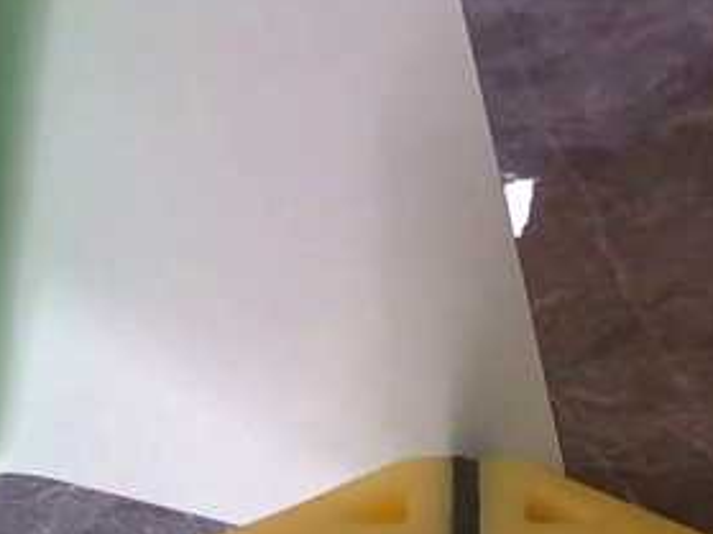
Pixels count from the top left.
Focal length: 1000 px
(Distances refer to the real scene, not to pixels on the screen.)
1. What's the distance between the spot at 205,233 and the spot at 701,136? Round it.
2 inches
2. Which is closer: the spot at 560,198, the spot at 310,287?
the spot at 560,198
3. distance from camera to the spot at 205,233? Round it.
4 inches
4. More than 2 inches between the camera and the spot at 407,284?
yes
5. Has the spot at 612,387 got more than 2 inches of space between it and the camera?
yes
